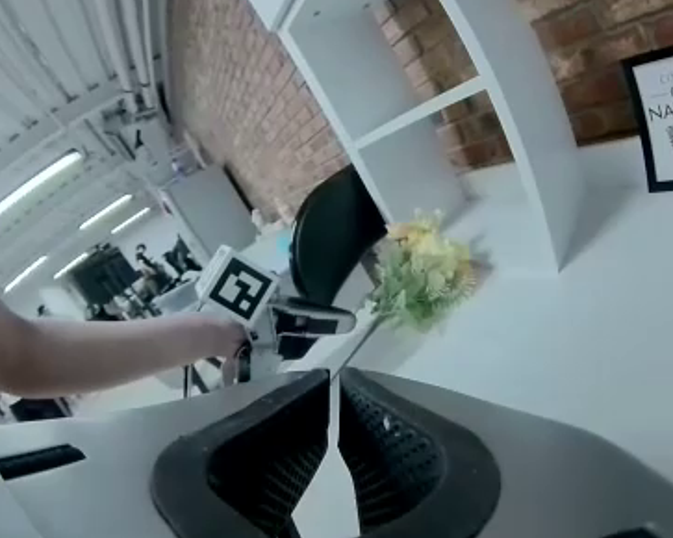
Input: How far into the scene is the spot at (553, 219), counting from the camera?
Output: 0.285 m.
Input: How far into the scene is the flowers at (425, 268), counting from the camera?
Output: 0.376 m.
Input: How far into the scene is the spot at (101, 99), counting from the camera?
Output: 1.941 m.
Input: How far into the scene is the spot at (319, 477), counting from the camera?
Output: 0.267 m.
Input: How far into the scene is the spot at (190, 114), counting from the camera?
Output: 2.158 m.
